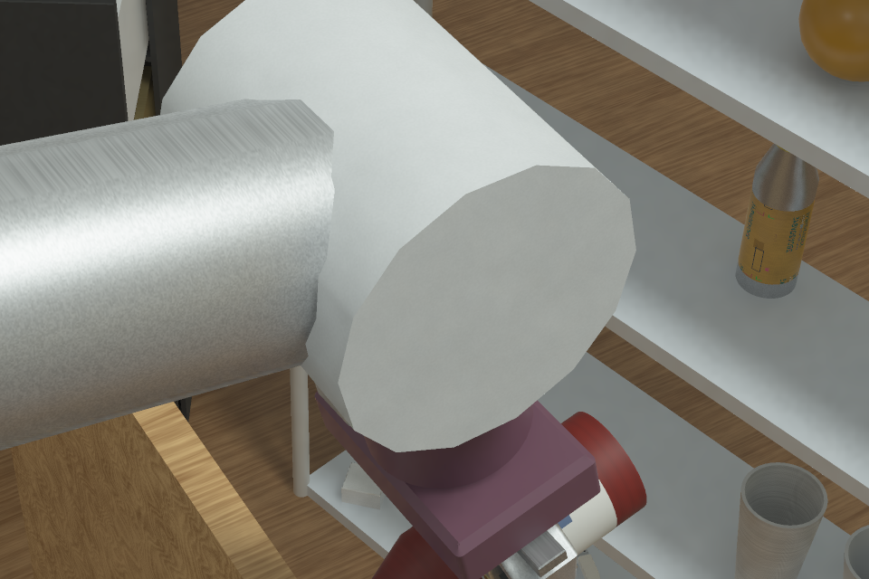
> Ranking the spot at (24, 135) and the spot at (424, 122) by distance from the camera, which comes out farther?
The spot at (24, 135).
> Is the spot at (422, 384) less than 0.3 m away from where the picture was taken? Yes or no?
No.
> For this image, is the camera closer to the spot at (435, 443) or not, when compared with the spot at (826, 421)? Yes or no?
Yes.
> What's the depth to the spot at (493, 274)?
0.542 m.
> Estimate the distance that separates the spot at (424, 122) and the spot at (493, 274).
0.047 m.
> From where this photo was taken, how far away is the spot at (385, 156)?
0.530 m.
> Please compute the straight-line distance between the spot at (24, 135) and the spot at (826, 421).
0.713 m.
